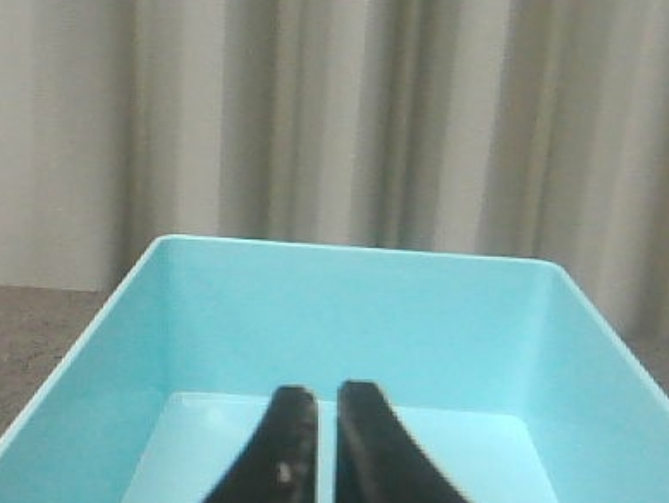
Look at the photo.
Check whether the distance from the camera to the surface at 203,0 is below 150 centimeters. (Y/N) Y
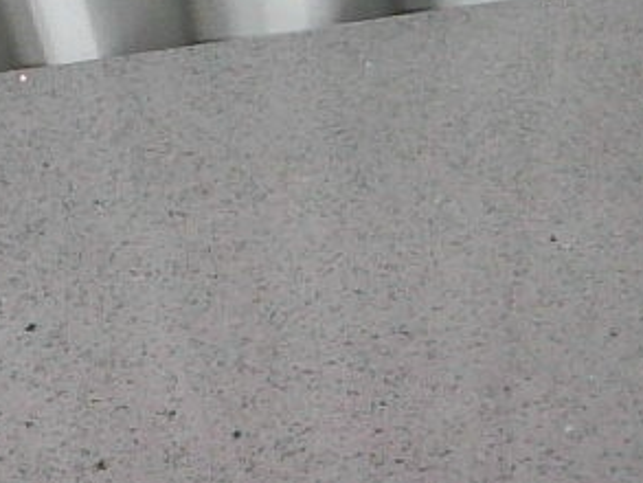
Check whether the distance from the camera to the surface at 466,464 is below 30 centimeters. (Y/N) N
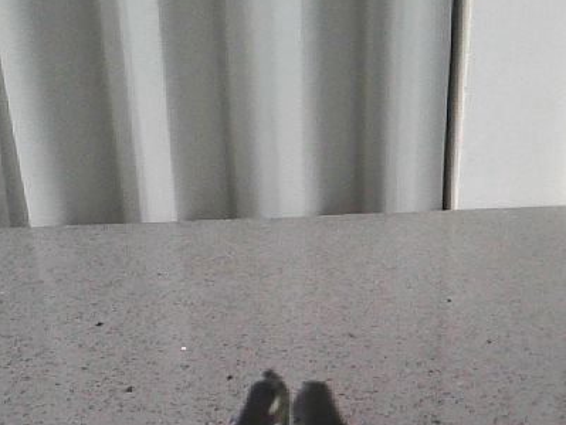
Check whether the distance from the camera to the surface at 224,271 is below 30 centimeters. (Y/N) N
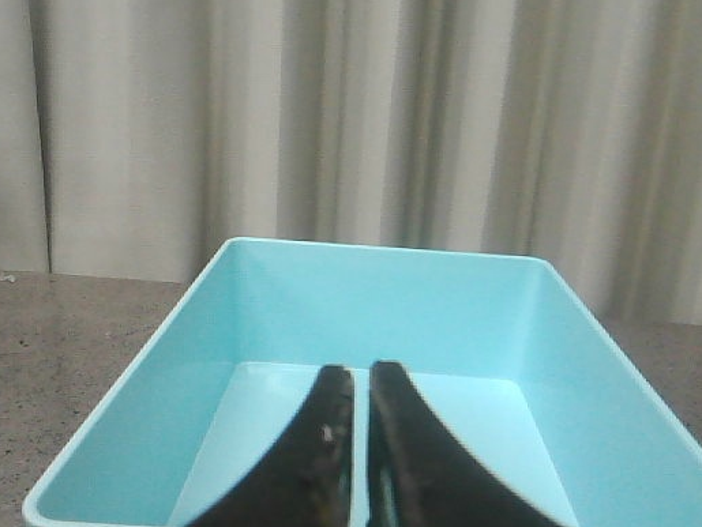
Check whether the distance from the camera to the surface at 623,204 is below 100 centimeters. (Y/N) Y
